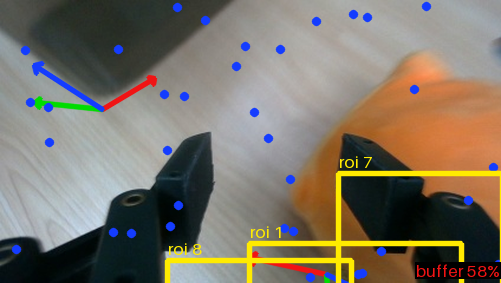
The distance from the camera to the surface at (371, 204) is 7.8 cm.
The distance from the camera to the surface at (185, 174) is 7.1 cm.
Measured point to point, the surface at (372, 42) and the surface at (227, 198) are 20.3 cm apart.
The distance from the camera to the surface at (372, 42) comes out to 24.9 cm.
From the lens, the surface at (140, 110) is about 21.1 cm away.
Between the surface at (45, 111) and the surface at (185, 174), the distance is 20.3 cm.
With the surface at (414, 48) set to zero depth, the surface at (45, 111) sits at -4.1 cm.
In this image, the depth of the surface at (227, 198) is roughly 18.7 cm.
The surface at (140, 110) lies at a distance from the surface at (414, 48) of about 26.1 cm.
